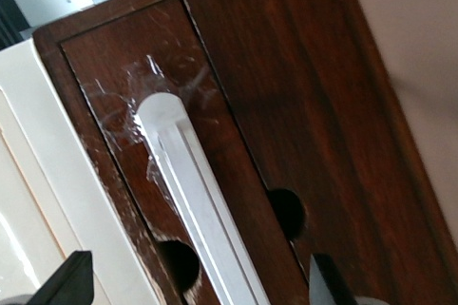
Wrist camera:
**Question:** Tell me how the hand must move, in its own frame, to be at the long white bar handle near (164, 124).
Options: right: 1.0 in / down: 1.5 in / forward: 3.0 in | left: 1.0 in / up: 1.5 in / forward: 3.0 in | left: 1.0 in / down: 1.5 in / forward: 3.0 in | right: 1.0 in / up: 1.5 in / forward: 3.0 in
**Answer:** left: 1.0 in / up: 1.5 in / forward: 3.0 in

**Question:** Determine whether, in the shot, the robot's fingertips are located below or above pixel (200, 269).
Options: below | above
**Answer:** above

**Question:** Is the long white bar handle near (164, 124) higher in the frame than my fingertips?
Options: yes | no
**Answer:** yes

